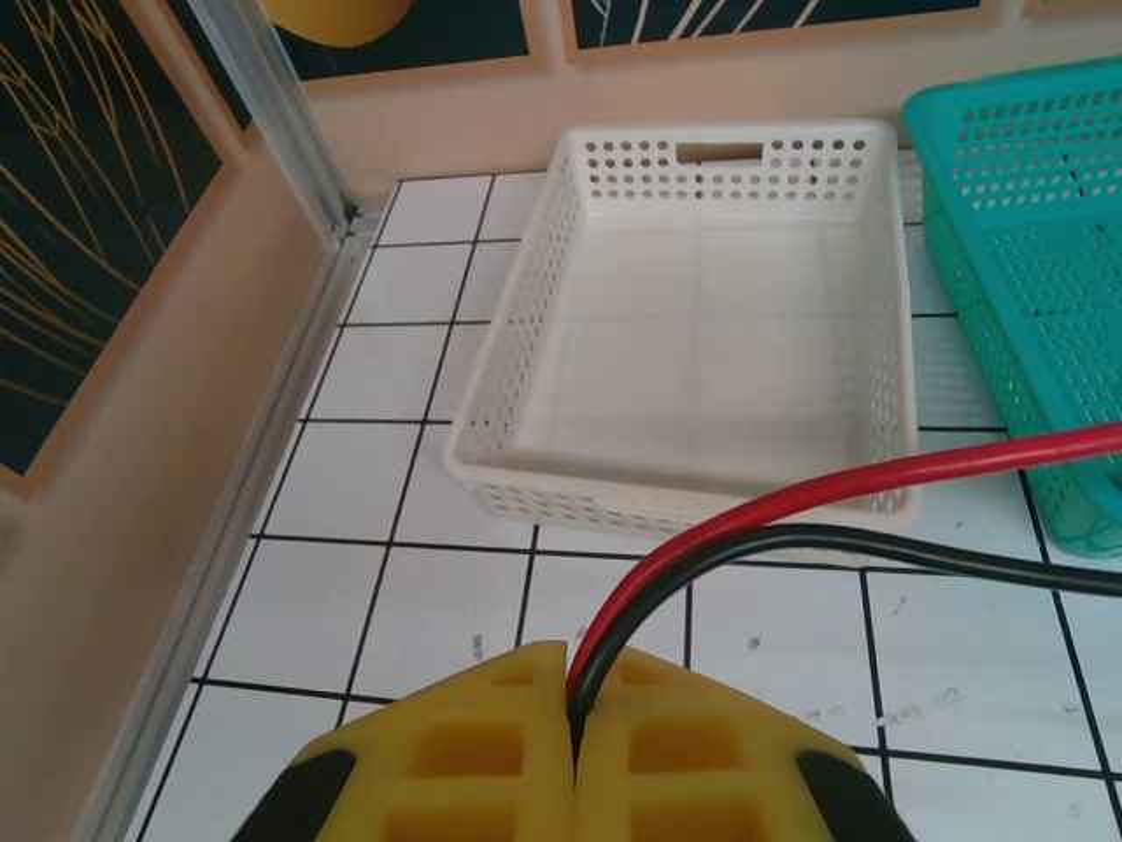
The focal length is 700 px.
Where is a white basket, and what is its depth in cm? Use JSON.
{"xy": [698, 342], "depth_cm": 51.8}
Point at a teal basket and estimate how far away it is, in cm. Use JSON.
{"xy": [1019, 149], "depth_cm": 50.0}
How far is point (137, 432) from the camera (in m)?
0.482
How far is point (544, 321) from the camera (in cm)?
54.2
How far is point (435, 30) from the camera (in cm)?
57.9
